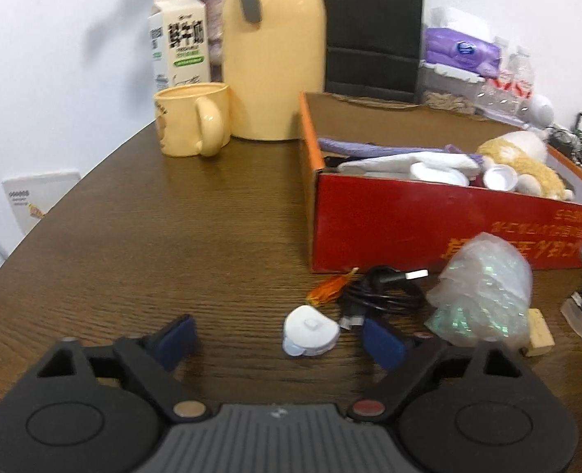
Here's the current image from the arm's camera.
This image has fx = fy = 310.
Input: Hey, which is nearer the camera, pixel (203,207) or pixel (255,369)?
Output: pixel (255,369)
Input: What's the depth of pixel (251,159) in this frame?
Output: 33.9 centimetres
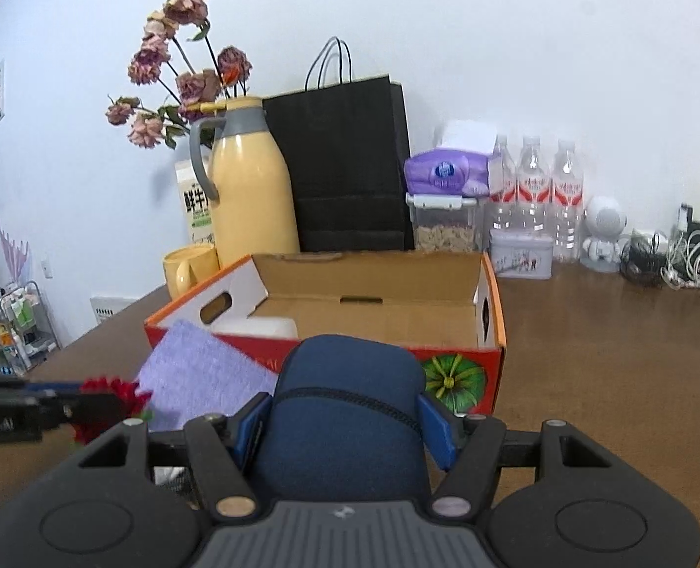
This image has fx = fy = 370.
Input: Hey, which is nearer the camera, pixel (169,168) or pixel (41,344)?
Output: pixel (169,168)
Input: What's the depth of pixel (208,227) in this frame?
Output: 66.9 centimetres
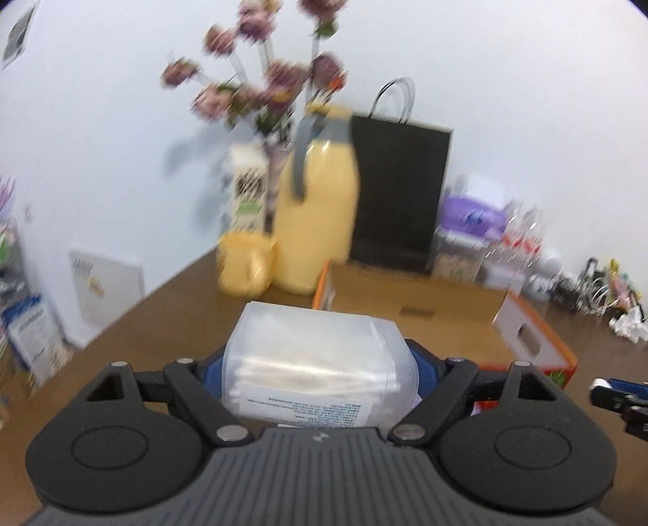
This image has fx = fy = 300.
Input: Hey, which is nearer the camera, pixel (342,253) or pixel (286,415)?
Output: pixel (286,415)
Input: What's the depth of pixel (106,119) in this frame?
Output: 70.4 centimetres
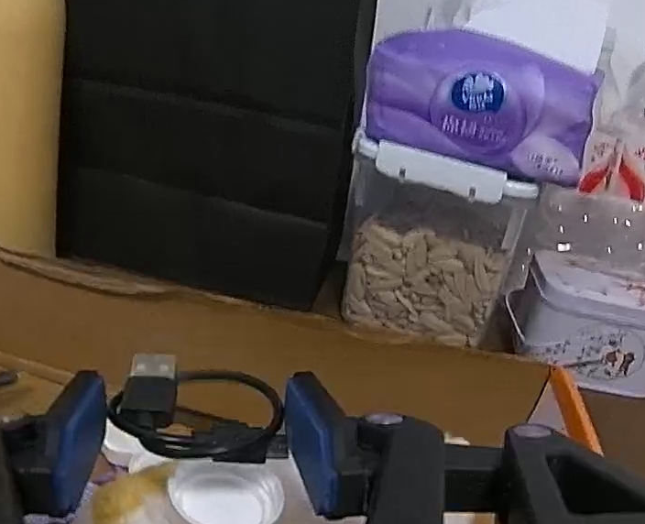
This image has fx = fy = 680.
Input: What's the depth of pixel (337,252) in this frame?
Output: 46.9 centimetres
